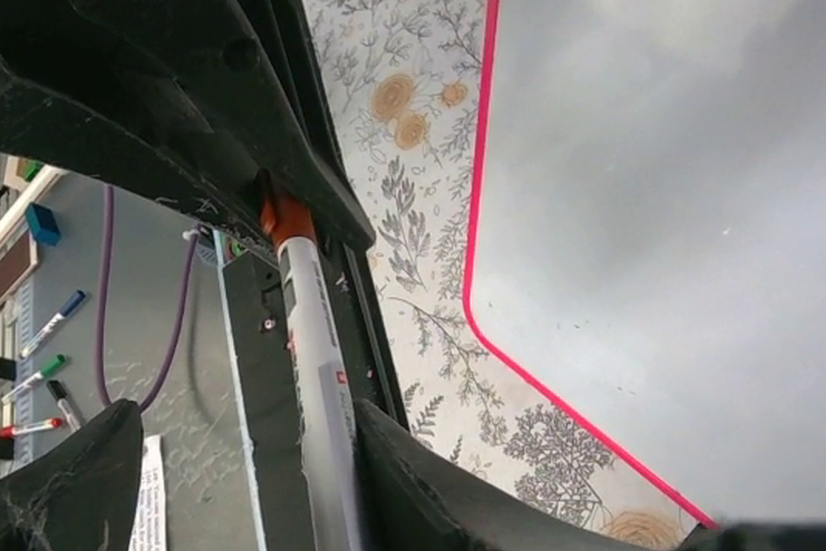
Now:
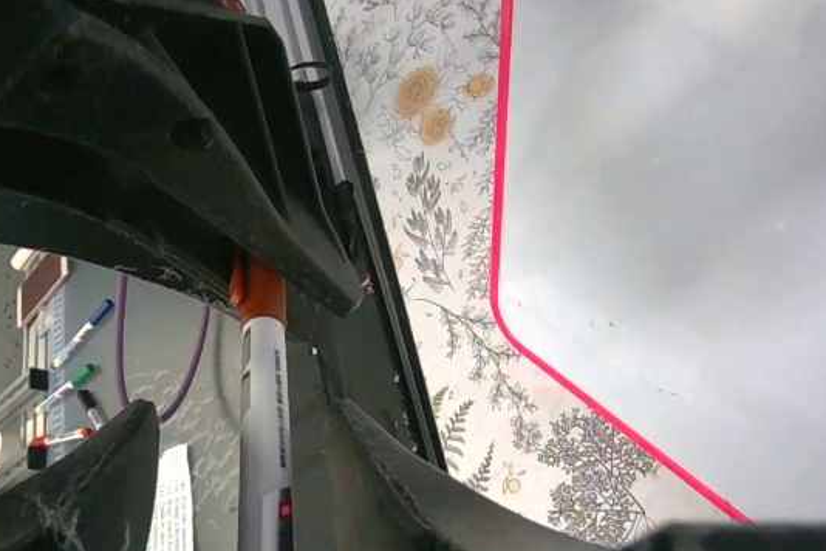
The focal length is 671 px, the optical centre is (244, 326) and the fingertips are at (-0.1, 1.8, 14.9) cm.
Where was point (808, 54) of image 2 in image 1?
[753, 76]
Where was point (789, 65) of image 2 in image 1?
[734, 81]
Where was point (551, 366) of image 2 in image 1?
[517, 363]
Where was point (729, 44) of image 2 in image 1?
[686, 62]
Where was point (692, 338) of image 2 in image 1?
[648, 340]
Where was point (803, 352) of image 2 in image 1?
[744, 354]
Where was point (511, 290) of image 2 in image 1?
[482, 291]
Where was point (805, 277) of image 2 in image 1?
[746, 285]
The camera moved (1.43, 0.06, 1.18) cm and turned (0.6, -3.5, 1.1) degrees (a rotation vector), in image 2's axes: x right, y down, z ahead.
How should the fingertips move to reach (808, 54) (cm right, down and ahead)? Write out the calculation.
Match in image 1: (753, 76)
Lens distortion: too large to triangulate
Estimated depth ≈ 18.4 cm
Right of the camera ≈ 15.7 cm
Down from the camera ≈ -7.6 cm
Offset = (right, down, depth) - fingertips = (15.7, -7.6, 18.4) - (-0.1, 1.8, 14.9) = (15.8, -9.4, 3.5) cm
Would the fingertips close on that exact spot? no
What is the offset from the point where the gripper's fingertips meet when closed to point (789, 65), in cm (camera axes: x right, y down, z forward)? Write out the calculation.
Match in image 1: (734, 81)
Lens distortion: small
Corrected for the turn = (734, 81) rotated by (-0.6, 3.5, -1.1) degrees = (793, 67)
Shift in x = 793 - 789 = 4 px, too small to triangulate
Estimated depth ≈ 18.9 cm
Right of the camera ≈ 15.6 cm
Down from the camera ≈ -7.5 cm
Offset = (right, down, depth) - fingertips = (15.6, -7.5, 18.9) - (-0.1, 1.8, 14.9) = (15.7, -9.3, 4.0) cm
Would the fingertips close on that exact spot? no
